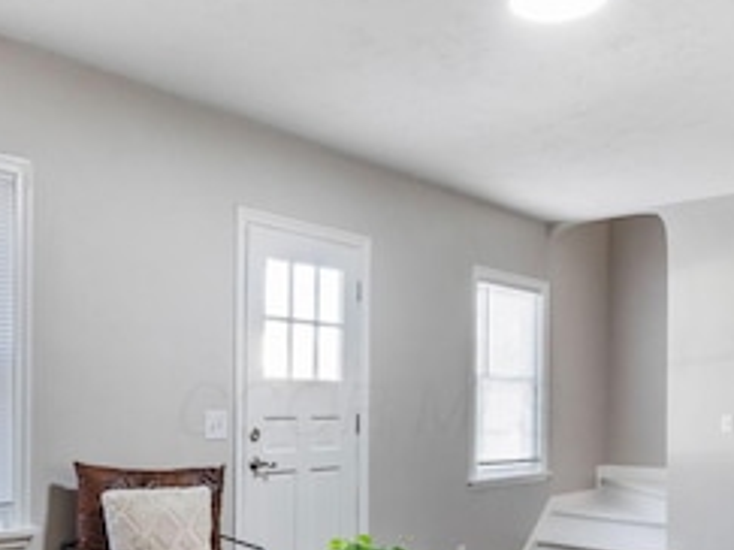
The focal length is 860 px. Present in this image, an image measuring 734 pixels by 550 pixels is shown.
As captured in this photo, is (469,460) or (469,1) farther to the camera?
(469,460)

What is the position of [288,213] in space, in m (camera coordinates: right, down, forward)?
(-0.39, -0.28, 4.42)

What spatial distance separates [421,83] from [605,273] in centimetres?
400

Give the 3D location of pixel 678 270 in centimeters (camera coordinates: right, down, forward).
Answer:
(206, 1, 574)

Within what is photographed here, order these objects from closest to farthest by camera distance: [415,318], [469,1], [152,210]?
[469,1]
[152,210]
[415,318]

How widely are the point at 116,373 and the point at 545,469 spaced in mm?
3615

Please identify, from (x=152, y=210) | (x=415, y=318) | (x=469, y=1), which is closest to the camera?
(x=469, y=1)

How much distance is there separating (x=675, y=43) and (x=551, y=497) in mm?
3817

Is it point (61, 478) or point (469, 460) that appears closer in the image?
point (61, 478)

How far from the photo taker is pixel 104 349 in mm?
3554

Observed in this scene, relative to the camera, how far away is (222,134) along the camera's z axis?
415 cm

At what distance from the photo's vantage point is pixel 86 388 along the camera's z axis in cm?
347

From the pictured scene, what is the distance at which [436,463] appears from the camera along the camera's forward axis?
5.19 metres

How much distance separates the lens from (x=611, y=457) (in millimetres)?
7080

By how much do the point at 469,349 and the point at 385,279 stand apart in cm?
91

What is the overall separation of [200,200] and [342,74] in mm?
875

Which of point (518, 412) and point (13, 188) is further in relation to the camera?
point (518, 412)

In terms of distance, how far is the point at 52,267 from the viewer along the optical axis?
3.43m

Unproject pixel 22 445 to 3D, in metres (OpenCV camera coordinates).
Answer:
(-1.32, 0.67, 3.24)

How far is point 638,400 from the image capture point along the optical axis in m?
7.07

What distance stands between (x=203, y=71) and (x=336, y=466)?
2.10 m

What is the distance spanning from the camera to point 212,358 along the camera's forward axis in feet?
13.0

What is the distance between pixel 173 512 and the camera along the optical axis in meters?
3.29
